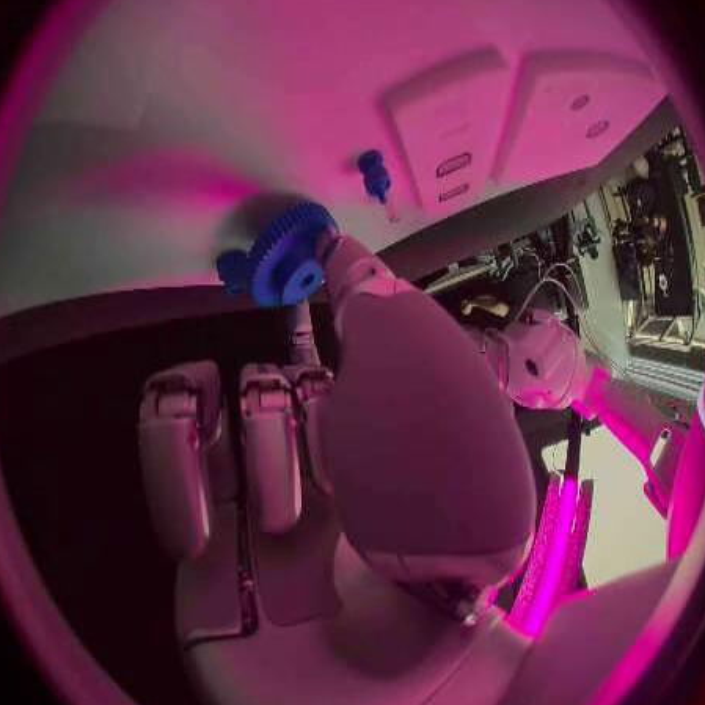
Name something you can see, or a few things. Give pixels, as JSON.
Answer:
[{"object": "gear", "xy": [289, 253]}, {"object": "board", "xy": [187, 77]}]

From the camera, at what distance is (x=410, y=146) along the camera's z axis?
79mm

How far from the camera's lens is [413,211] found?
0.164m

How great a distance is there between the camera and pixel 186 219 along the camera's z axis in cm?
7.6

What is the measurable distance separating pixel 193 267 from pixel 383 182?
12.8 cm

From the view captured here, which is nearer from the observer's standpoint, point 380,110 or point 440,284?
point 380,110

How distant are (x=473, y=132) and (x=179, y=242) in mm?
161

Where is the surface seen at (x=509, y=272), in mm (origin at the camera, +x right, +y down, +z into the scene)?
(993, -399, 1085)

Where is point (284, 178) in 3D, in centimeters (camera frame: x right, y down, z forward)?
(-3.2, -6.6, 8.5)

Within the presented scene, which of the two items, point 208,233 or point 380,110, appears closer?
point 380,110

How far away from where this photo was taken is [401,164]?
0.100 m

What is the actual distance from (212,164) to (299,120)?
36 millimetres

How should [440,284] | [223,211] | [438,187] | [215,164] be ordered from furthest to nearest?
[440,284] → [438,187] → [223,211] → [215,164]

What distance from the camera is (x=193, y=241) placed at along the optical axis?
0.306 ft

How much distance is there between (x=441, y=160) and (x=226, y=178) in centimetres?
11.0

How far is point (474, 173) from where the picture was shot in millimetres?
111

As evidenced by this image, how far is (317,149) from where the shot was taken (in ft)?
0.249

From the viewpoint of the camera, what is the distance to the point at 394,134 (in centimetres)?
7.6
